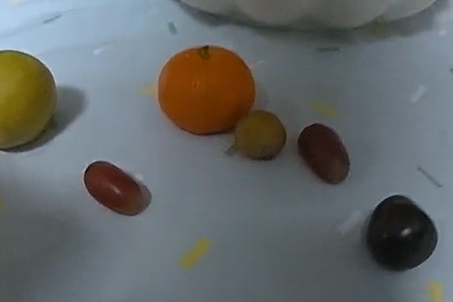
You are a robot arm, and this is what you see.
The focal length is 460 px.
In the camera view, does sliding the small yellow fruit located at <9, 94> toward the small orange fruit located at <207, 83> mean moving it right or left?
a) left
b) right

b

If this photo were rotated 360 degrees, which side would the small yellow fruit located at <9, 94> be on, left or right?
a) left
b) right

a

